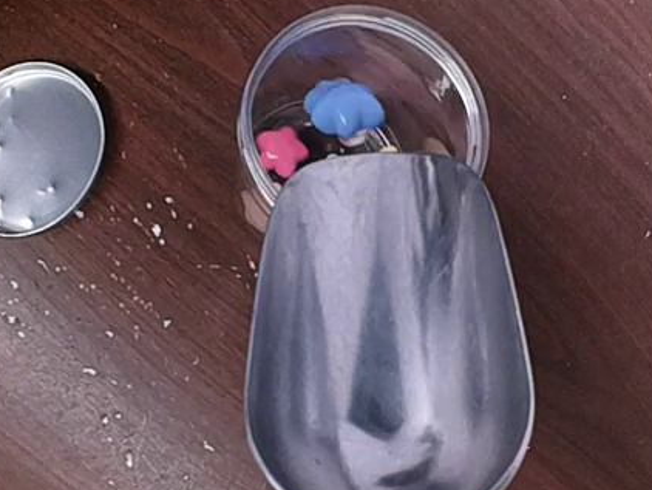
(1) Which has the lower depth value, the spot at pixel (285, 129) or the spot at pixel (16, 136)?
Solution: spot at pixel (285, 129)
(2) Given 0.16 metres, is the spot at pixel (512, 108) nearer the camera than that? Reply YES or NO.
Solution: NO
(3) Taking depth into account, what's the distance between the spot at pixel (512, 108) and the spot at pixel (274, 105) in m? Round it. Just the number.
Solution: 0.17
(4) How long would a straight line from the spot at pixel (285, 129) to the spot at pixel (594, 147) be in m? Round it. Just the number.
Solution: 0.22
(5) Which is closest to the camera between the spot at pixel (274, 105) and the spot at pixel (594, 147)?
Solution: spot at pixel (274, 105)
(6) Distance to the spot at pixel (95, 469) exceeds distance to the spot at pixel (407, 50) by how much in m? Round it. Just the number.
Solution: 0.05
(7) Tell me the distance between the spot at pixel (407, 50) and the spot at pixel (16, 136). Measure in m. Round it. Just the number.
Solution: 0.19
